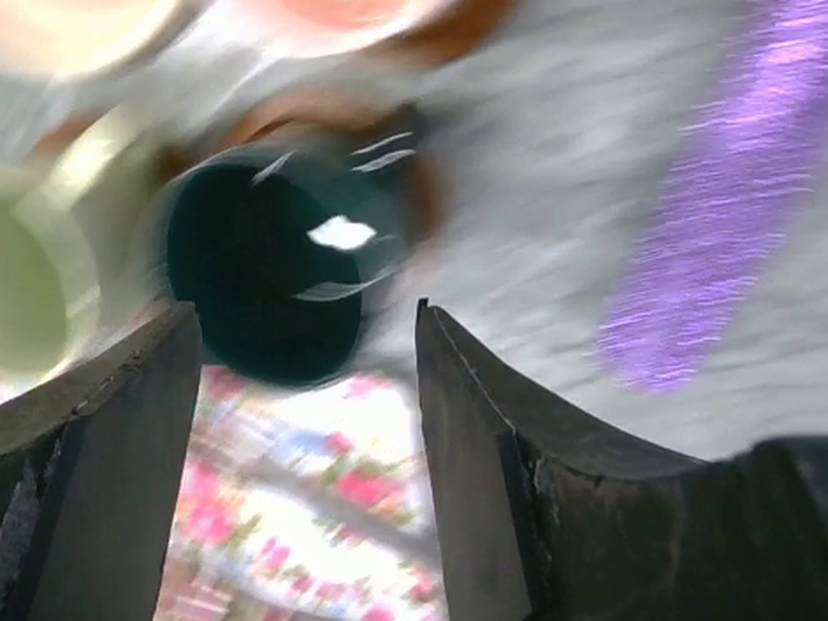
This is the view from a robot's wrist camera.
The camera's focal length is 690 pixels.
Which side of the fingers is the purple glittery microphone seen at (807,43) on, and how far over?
right 162mm
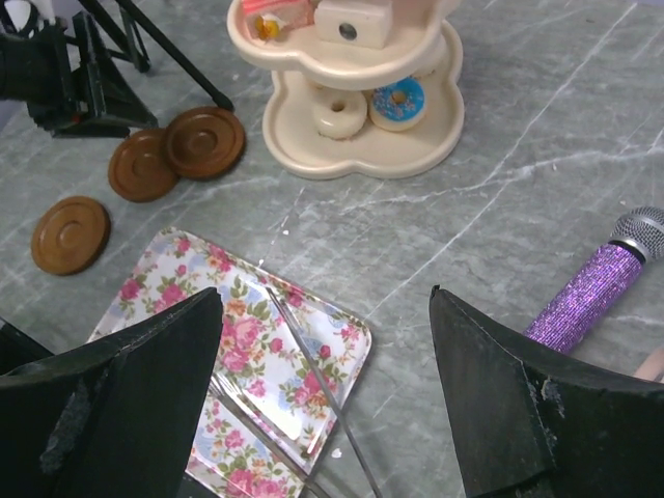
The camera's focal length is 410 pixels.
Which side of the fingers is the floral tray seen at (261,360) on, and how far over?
left 79mm
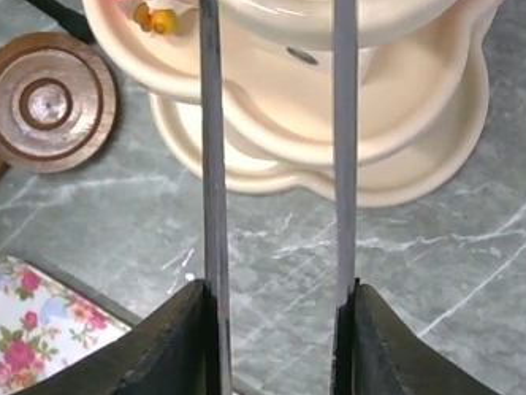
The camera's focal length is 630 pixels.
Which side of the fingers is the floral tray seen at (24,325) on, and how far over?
left 218mm
